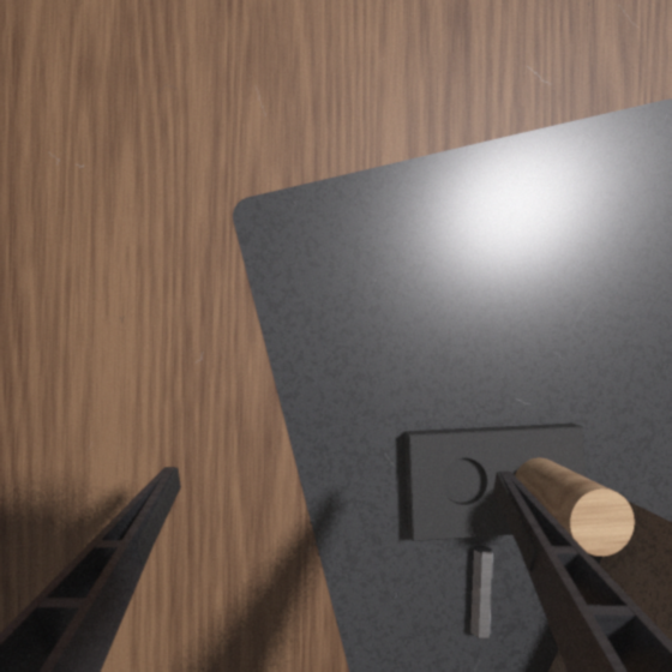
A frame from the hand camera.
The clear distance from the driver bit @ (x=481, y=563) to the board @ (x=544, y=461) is 0.7cm.
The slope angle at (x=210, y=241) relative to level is 0°.
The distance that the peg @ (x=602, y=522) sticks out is 3.9cm.
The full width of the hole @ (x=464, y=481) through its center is 1.9cm.
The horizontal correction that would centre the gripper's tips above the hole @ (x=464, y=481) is 5.8cm.
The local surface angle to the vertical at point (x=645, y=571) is 0°.
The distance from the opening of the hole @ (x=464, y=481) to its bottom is 0.4cm.
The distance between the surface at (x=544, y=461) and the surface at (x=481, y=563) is 4.8cm.
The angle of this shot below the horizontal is 86°.
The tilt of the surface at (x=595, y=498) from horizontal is 0°.
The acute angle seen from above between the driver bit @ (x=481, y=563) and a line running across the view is 87°.
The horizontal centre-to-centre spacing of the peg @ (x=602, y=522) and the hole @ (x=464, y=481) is 3.0cm.
